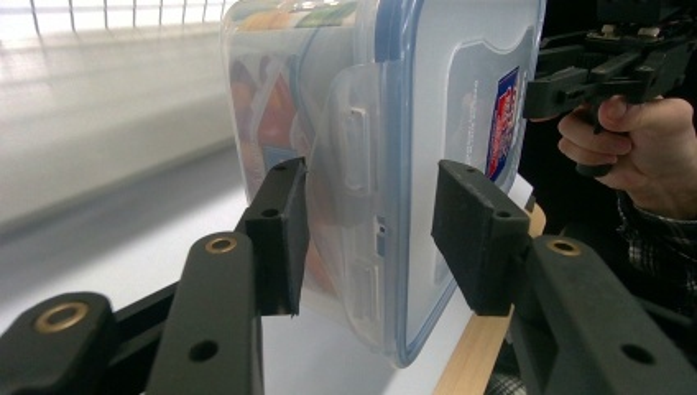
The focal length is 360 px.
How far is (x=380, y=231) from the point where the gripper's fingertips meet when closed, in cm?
1.0

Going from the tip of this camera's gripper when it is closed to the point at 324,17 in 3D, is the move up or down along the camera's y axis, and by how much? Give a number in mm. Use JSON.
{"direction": "up", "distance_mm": 55}

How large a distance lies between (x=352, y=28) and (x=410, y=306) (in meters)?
0.100

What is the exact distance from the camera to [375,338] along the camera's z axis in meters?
0.139

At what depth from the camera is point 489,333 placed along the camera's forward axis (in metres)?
0.328

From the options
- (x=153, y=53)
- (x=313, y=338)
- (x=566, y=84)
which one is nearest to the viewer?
(x=566, y=84)

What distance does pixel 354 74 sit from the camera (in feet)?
0.328

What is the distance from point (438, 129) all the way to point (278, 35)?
0.064 metres

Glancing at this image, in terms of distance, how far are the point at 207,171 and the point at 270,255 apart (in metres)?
0.236

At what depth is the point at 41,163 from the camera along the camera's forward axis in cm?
22.4

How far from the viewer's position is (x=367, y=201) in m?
0.114

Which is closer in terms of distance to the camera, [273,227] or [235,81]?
[273,227]

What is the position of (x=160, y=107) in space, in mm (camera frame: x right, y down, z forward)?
(-155, -74, 293)

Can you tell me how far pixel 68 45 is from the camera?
287mm

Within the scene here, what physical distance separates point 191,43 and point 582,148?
0.373 meters

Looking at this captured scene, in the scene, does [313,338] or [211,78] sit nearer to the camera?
[313,338]

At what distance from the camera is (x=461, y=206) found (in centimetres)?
9.5

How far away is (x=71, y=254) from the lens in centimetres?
21.4

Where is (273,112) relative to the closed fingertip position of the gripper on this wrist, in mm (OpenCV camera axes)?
(-38, -33, 21)

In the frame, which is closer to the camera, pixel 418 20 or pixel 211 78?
pixel 418 20

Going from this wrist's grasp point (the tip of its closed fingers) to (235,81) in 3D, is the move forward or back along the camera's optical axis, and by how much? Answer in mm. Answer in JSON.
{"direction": "forward", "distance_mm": 28}

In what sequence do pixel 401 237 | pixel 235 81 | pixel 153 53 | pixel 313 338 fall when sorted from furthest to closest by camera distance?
1. pixel 153 53
2. pixel 313 338
3. pixel 235 81
4. pixel 401 237

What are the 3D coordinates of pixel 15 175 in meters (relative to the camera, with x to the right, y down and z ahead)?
(-0.200, -0.014, 0.213)

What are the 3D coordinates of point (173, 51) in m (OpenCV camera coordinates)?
(-0.168, -0.140, 0.339)

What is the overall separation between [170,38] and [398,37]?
0.340m

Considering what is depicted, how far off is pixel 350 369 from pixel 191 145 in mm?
209

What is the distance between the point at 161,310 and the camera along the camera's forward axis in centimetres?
7.3
